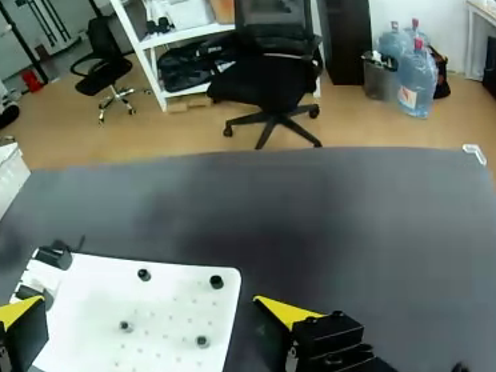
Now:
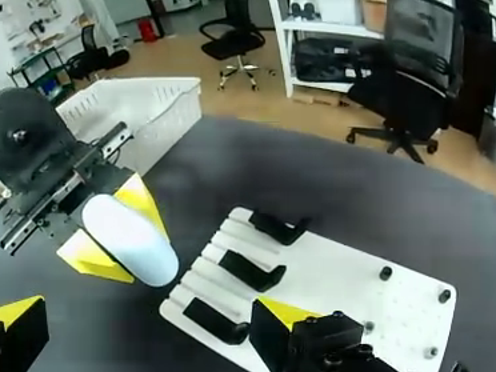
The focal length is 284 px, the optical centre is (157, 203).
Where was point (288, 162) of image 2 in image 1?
[81, 196]
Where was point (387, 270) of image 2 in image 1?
[142, 271]
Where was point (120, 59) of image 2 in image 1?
[10, 115]
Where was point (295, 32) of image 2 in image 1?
[155, 48]
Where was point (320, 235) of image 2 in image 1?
[95, 255]
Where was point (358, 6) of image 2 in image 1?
[207, 5]
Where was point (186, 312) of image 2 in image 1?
out of view
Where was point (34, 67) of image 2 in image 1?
out of view
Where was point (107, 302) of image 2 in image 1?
out of view
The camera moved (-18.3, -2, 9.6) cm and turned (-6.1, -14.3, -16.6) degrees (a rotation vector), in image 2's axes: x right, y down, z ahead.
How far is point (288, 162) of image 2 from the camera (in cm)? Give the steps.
Same point in image 1: (81, 196)
Lens distortion: too large to triangulate
Depth by eye ≈ 37.2 cm
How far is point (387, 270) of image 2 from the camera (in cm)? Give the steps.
Same point in image 1: (142, 271)
Lens distortion: too large to triangulate
Depth by eye ≈ 20.2 cm
